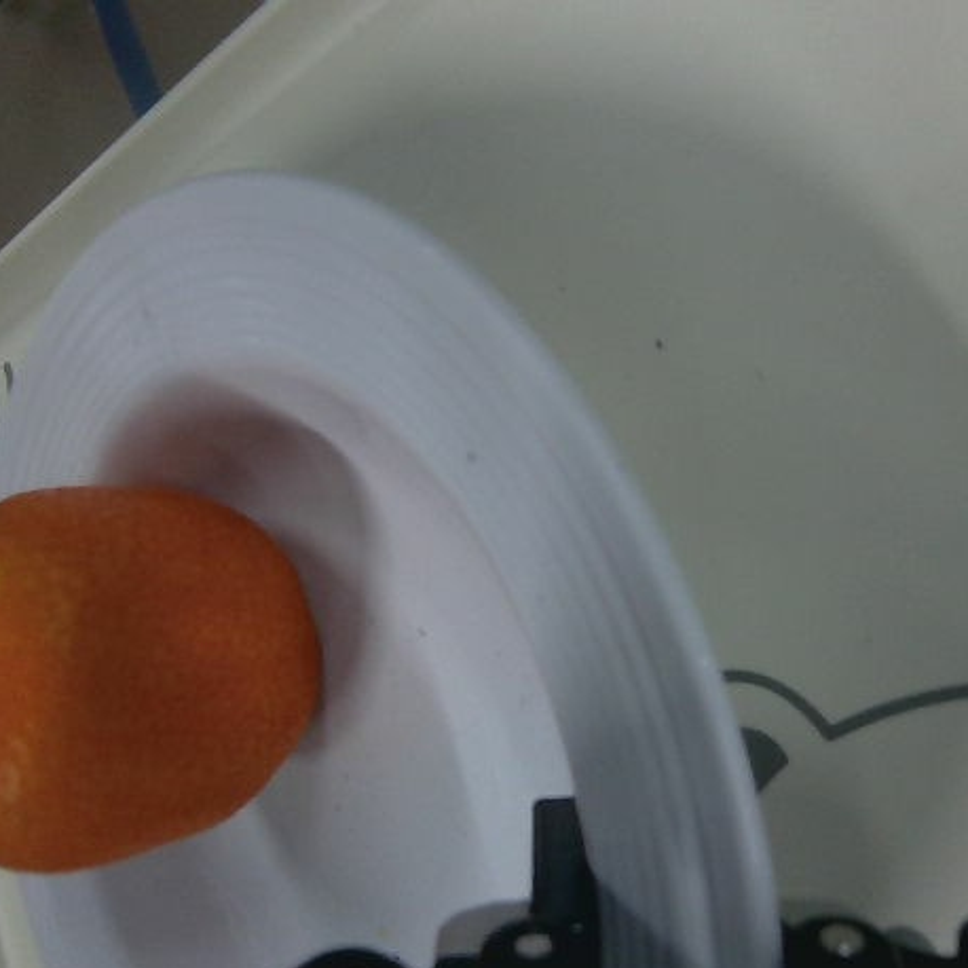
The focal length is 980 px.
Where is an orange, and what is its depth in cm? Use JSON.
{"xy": [100, 654], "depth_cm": 15.7}
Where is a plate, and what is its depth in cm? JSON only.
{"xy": [265, 347], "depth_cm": 14.9}
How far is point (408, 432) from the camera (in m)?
0.132
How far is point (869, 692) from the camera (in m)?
0.154
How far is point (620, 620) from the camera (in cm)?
11.3
